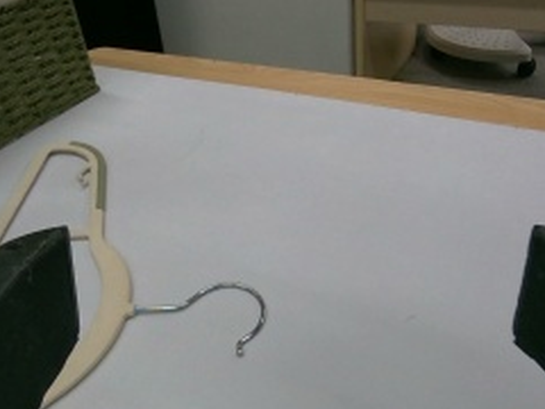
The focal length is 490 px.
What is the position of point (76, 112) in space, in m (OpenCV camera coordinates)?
(-0.209, -0.098, 0.516)

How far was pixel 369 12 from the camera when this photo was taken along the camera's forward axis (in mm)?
1478

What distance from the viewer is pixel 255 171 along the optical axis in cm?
39.2

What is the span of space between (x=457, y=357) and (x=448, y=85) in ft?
5.456

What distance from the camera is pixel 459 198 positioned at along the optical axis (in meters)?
0.339

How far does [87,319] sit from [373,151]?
0.246m

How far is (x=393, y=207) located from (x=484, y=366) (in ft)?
0.418

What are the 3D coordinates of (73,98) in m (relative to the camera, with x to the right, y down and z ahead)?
(-0.215, -0.114, 0.526)

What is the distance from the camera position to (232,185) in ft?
1.246

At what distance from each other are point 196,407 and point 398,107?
35.2cm

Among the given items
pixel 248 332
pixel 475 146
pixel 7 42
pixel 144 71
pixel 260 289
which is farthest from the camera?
pixel 144 71

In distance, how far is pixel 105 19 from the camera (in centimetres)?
140.5

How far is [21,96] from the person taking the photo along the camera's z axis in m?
0.474

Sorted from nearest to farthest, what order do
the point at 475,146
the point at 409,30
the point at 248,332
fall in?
the point at 248,332 < the point at 475,146 < the point at 409,30

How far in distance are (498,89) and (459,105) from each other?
1.372 metres

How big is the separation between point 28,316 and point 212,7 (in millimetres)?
1701

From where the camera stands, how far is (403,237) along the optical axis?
1.033 feet

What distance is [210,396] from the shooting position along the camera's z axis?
9.39 inches

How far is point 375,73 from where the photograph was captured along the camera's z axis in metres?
1.671

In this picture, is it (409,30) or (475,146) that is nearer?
(475,146)

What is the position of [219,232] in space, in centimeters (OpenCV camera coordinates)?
(-3.7, 2.0, 33.7)

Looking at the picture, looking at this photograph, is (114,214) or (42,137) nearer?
(114,214)

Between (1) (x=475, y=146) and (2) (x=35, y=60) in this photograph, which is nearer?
(1) (x=475, y=146)
